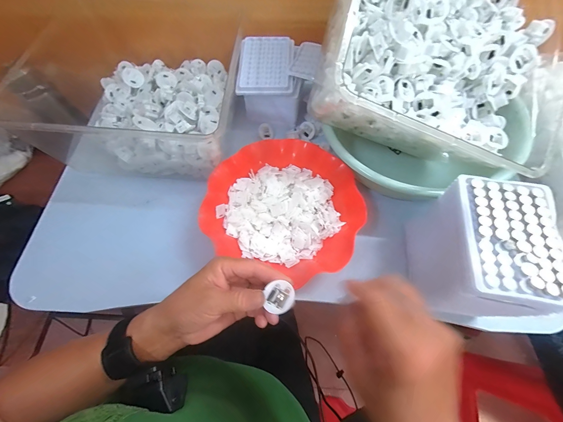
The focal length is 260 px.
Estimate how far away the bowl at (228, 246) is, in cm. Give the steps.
Endpoints: (209, 177), (356, 236)
Real size ≈ 24.0 cm
Size in the image = sqrt((356 - 209)^2 + (236 - 177)^2) = 158 px
Distance from the camera = focal length * real size / size in the image = 260 * 24.0 / 158 = 39.5 cm
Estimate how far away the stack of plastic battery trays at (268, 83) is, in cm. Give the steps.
Endpoints: (282, 37), (282, 130)
Real size ≈ 17.7 cm
Size in the image = 130 - 37 = 93 px
Distance from the camera = focal length * real size / size in the image = 260 * 17.7 / 93 = 49.5 cm
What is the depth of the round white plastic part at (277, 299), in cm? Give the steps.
Endpoints: (278, 279), (278, 315)
Real size ≈ 3.5 cm
Size in the image = 315 - 279 = 36 px
Distance from the camera = focal length * real size / size in the image = 260 * 3.5 / 36 = 25.3 cm
